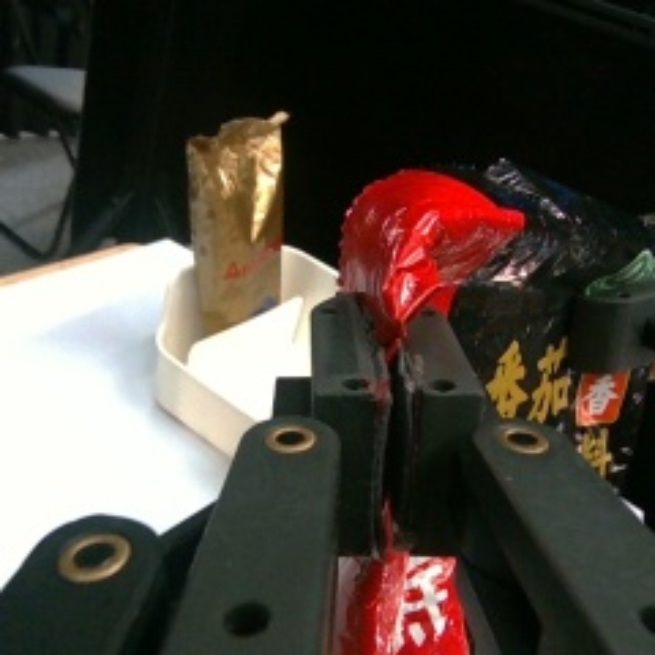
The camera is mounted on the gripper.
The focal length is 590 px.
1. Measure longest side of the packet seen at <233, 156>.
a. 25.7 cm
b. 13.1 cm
b. 13.1 cm
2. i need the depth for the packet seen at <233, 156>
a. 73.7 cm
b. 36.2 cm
b. 36.2 cm
